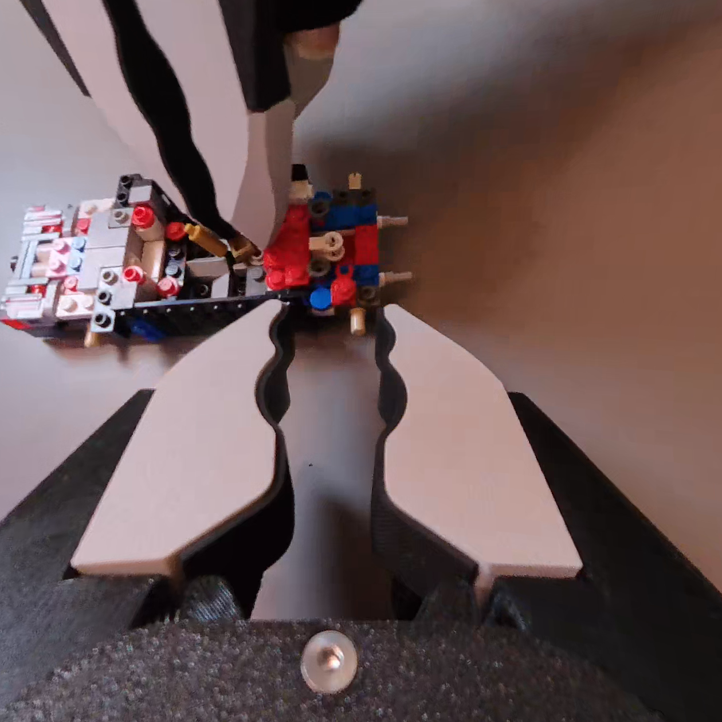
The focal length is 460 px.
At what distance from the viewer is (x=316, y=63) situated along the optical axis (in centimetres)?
13.2

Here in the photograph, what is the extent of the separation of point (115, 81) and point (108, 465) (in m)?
0.11

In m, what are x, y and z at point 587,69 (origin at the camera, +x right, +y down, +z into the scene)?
(0.095, -0.123, 0.195)

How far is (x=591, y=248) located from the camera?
0.559ft

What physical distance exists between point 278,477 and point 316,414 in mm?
85

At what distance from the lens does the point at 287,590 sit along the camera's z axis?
14.4 cm

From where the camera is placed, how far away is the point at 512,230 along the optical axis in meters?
0.17

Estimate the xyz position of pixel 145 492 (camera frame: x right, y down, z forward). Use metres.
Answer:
(-0.034, 0.020, 0.071)

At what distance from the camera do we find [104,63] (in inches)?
4.76

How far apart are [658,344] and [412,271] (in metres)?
0.09

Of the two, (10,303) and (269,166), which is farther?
(10,303)

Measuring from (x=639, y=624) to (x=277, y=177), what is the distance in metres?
0.12

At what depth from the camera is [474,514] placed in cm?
7.1

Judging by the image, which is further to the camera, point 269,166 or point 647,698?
point 269,166

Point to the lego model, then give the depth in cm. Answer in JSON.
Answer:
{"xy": [199, 258], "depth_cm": 16.8}

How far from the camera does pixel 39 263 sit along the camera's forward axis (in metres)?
0.16

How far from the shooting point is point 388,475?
7.7 centimetres
